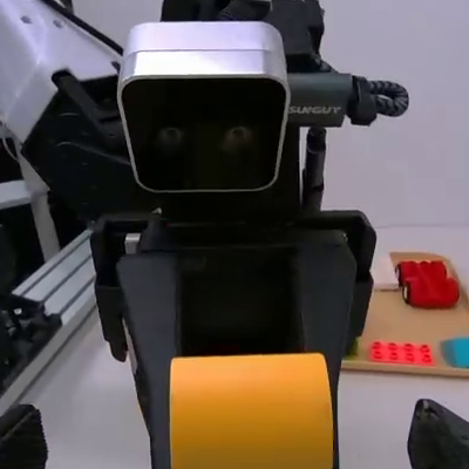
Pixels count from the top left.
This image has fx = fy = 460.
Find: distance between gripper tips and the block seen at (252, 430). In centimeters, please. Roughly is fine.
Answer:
1
